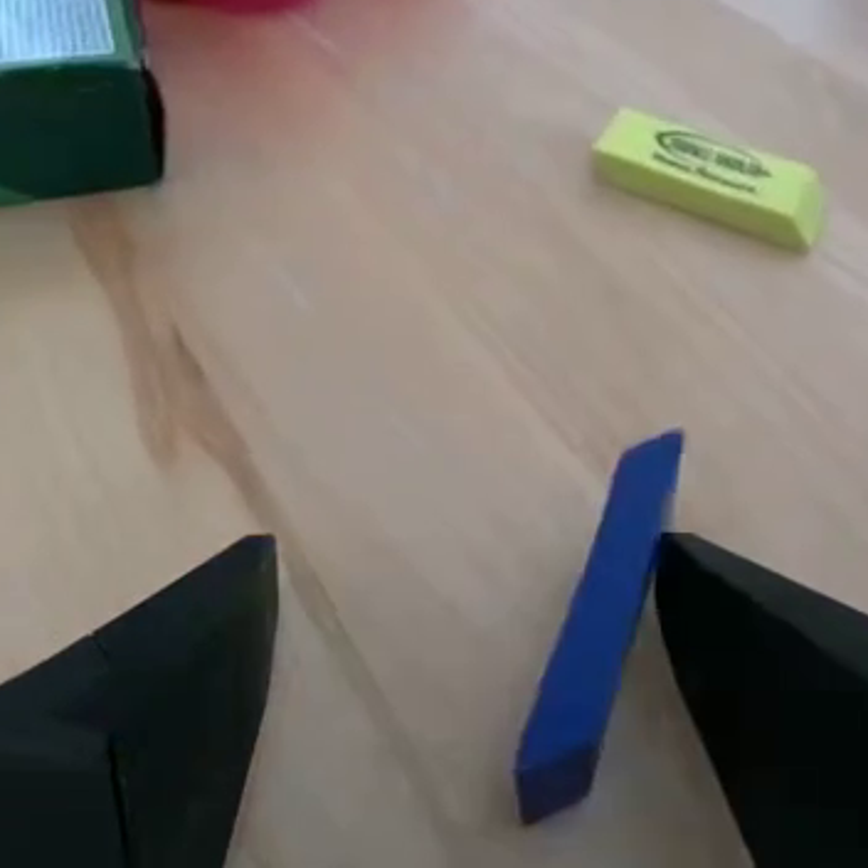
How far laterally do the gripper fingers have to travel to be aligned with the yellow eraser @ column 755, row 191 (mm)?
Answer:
Just about 65 mm to the right.
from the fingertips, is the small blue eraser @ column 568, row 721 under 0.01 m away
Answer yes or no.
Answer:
No
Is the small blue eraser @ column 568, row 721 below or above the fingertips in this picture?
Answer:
The small blue eraser @ column 568, row 721 appears below the fingertips in the picture.
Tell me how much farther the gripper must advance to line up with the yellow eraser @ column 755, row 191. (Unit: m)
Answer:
0.074 m more.
